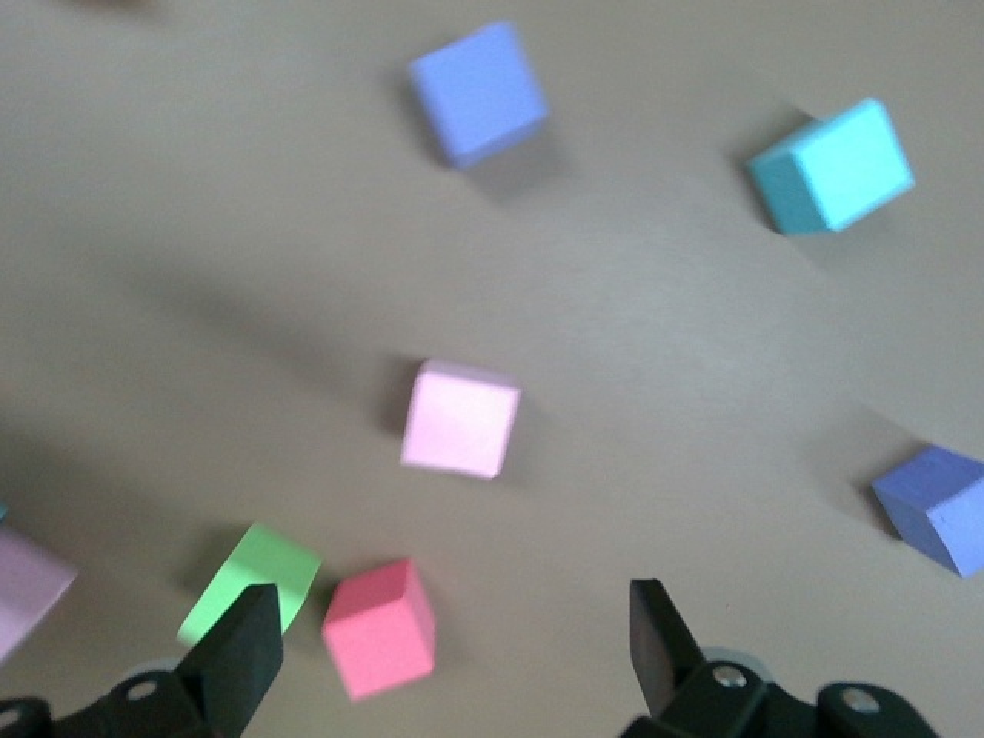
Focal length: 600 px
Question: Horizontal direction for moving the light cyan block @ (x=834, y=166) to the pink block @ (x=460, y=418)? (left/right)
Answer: left

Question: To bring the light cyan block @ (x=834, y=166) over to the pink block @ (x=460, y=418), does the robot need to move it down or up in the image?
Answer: down

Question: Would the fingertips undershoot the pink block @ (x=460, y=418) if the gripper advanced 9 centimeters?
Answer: yes

